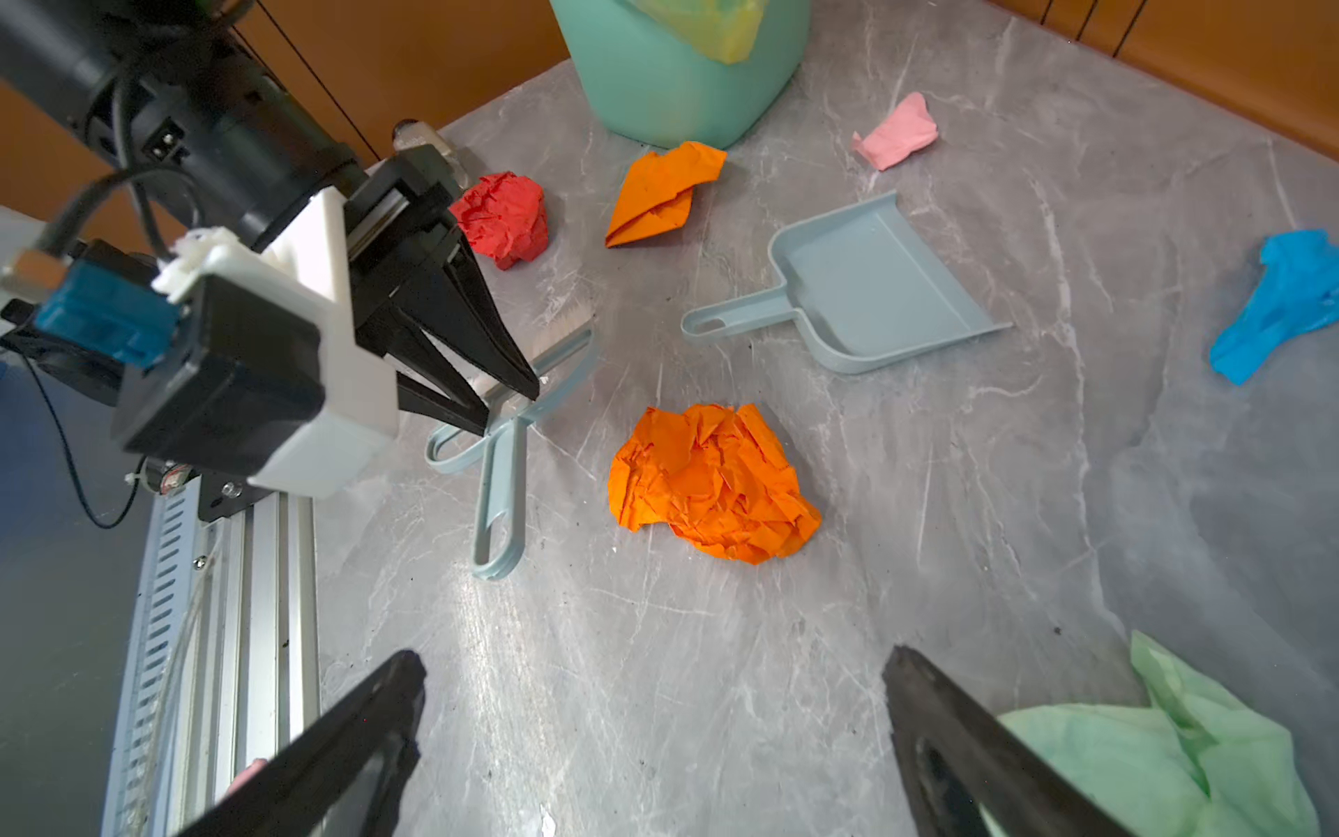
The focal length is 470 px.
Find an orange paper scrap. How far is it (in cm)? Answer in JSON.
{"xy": [699, 475], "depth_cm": 27.8}
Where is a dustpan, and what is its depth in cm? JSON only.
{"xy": [876, 303], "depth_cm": 31.9}
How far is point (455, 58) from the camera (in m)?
0.558
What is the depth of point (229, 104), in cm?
15.2
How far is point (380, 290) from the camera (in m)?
0.170
